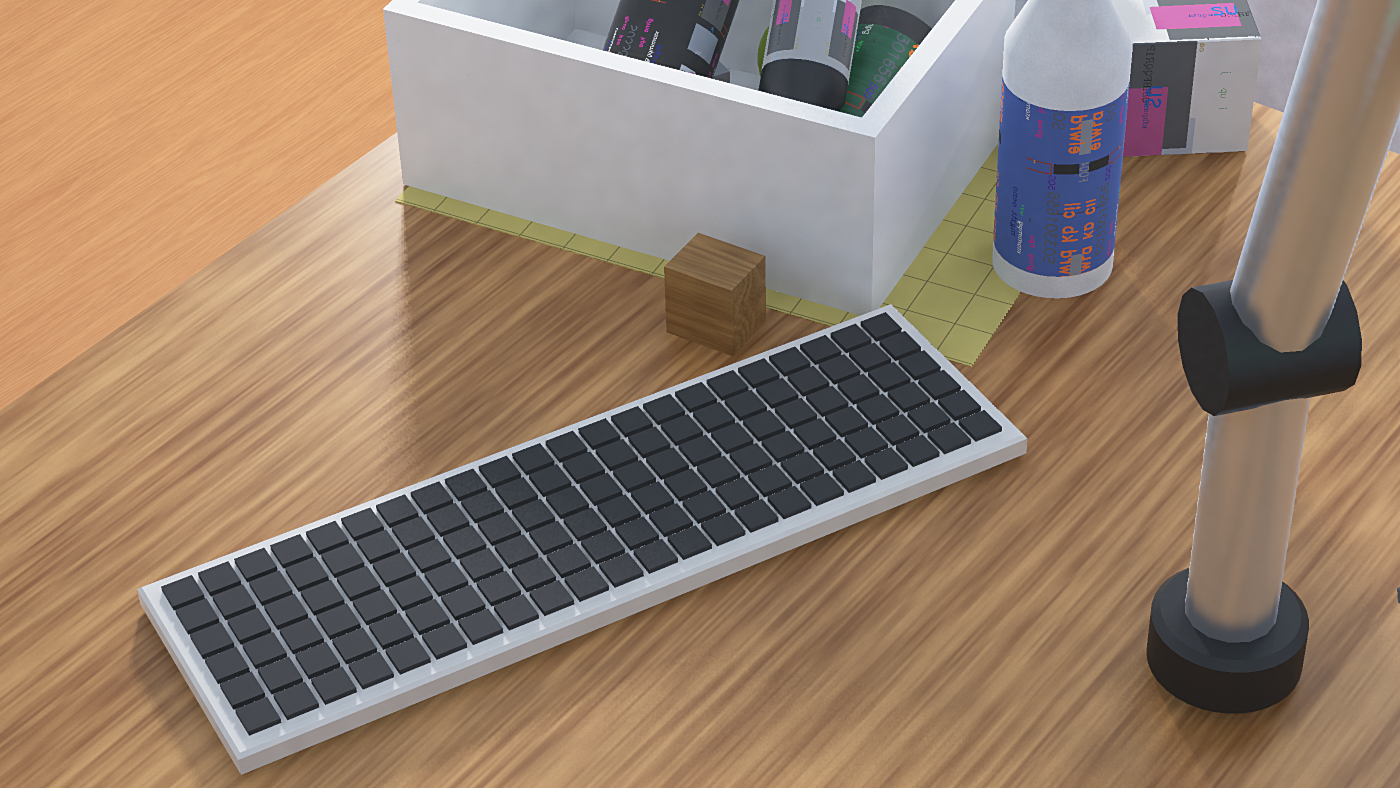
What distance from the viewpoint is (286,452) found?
1443 millimetres

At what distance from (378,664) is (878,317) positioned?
1.163 feet

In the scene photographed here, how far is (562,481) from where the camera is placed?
1.394 m

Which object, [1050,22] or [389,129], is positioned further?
[389,129]

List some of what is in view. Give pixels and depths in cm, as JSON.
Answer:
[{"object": "block", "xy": [715, 294], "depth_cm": 147.4}, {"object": "bottle", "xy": [810, 51], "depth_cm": 149.9}]

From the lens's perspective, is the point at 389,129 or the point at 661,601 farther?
the point at 389,129

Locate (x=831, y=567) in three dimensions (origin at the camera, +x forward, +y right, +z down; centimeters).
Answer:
(136.7, 6.5, 8.6)

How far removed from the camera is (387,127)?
3.101 m

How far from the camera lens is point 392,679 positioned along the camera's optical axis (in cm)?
129.5

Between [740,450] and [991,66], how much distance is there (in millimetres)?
316

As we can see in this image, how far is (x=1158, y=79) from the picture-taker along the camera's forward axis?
1.592 metres

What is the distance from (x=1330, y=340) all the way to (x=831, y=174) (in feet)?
1.232

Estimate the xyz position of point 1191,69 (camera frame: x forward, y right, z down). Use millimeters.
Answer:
(1589, 282, -186)

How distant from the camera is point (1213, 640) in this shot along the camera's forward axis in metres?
1.273

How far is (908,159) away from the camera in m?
1.498

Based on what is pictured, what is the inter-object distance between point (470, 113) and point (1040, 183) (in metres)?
0.326

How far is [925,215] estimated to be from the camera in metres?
1.553

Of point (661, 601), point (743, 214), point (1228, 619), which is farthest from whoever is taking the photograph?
point (743, 214)
